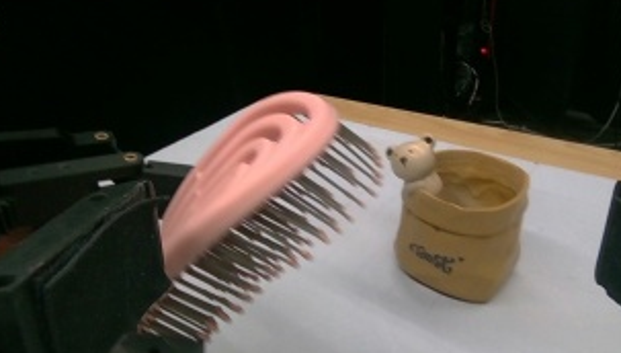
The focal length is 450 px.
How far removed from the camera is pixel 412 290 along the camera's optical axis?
302 millimetres

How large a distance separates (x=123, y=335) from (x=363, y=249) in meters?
0.28

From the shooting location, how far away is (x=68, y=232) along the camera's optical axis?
0.07m

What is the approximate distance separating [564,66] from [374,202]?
147.1cm

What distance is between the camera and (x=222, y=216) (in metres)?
0.12

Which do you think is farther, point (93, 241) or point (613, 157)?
point (613, 157)

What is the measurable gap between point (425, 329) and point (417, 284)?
0.04 m

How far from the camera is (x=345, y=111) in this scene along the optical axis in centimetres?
63.2

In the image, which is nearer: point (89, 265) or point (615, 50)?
point (89, 265)

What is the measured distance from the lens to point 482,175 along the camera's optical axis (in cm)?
30.0

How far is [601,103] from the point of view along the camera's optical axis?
5.122 feet

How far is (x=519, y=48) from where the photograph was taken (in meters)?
1.80

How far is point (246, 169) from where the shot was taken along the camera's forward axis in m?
0.13

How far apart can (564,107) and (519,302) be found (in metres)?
1.57

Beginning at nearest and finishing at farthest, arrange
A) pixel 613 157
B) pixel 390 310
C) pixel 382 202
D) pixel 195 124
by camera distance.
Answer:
pixel 390 310
pixel 382 202
pixel 613 157
pixel 195 124

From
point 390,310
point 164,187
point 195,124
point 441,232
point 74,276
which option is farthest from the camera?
point 195,124

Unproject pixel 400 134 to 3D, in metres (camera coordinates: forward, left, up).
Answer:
(0.514, -0.106, 0.049)

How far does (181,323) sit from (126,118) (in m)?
1.23

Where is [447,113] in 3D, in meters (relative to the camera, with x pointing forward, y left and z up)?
(1.936, -0.609, 0.276)

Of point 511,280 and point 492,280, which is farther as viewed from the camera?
point 511,280

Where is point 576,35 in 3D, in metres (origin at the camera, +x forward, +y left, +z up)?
(1.461, -0.912, 0.481)

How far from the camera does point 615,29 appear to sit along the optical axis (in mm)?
1416

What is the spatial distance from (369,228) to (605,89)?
1577 mm
